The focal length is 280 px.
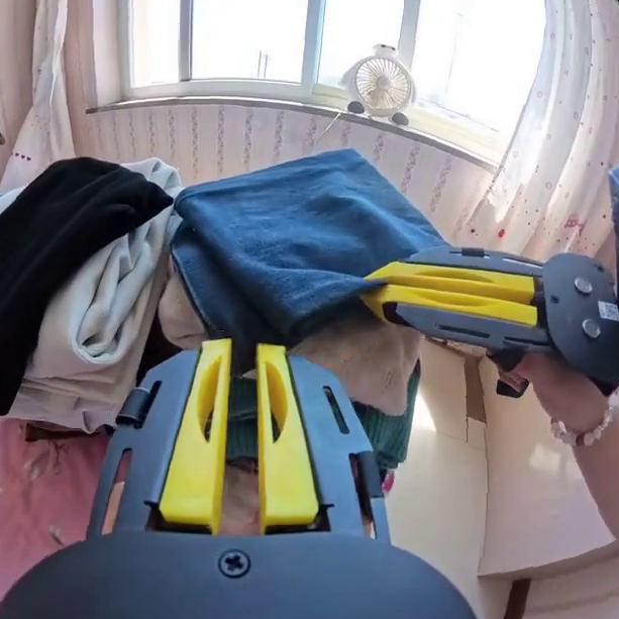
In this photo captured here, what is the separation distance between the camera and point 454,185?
1232 mm

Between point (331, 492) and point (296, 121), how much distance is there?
57.83 inches

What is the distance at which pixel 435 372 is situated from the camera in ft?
5.21

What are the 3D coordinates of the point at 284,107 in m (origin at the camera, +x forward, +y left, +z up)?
(1.157, 0.070, 0.945)

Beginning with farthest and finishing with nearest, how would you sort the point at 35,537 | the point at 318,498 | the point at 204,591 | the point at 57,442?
the point at 57,442 → the point at 35,537 → the point at 318,498 → the point at 204,591

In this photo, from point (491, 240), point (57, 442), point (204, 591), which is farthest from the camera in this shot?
point (491, 240)

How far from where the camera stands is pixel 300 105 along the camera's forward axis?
45.15 inches

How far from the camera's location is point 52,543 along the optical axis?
0.19 metres

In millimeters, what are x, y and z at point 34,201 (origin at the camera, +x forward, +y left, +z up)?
(214, 305, 140)

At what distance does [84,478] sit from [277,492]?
0.45 metres

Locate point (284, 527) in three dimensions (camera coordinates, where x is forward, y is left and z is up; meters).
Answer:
(0.057, 0.004, -0.053)

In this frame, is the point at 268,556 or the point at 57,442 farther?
the point at 57,442

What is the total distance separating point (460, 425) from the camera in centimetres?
134.8

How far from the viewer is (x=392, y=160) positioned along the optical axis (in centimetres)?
124.9

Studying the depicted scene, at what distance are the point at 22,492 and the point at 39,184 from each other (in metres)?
0.47

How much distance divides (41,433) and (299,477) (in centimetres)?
51.4

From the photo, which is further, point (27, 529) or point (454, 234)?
point (454, 234)

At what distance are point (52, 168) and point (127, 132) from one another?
1588mm

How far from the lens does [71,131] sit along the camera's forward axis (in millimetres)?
1260

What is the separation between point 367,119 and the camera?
3.793 ft

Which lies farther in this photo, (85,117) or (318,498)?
(85,117)

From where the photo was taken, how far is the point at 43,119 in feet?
3.40

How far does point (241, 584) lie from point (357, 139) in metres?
1.47
